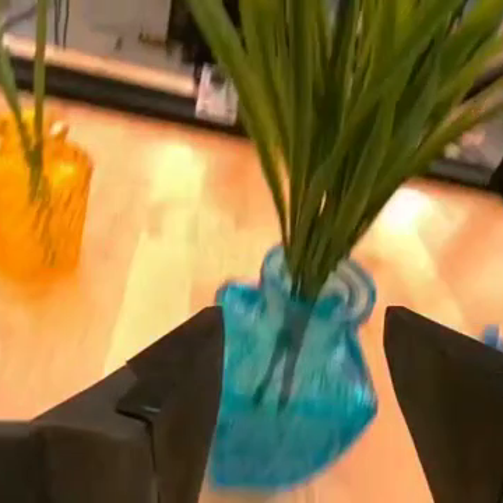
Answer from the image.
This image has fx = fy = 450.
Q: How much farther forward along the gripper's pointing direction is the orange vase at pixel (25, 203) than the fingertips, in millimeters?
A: 174 mm.
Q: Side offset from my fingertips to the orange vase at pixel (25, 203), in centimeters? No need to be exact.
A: Left by 16 cm.
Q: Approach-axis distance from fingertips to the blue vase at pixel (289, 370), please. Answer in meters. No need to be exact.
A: 0.06 m.
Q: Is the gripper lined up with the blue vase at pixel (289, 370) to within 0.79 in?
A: No.
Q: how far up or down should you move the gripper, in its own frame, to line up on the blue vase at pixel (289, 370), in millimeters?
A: Down by 49 mm.
